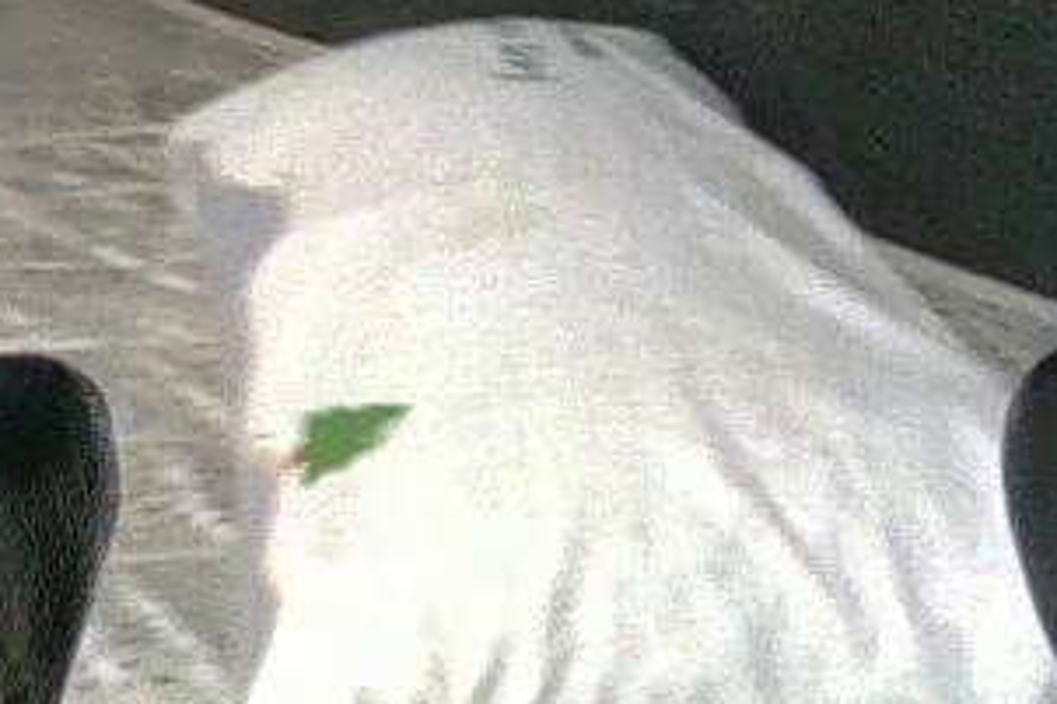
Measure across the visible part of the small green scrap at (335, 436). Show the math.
Real size ≈ 4.9 cm
Endpoints: (291, 457), (406, 405)
Size in pixels = √((406 − 291)² + (457 − 405)²) = 126 px
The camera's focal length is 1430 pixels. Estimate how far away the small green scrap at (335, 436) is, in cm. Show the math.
Depth = focal length × real size ÷ size in pixels = 1430 × 4.9 ÷ 126 = 55.6 cm
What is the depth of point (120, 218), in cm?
93.5
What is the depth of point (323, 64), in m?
0.817
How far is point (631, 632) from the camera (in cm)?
47.5
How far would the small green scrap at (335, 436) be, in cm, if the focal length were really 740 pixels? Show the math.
Depth = focal length × real size ÷ size in pixels = 740 × 4.9 ÷ 126 = 28.8 cm
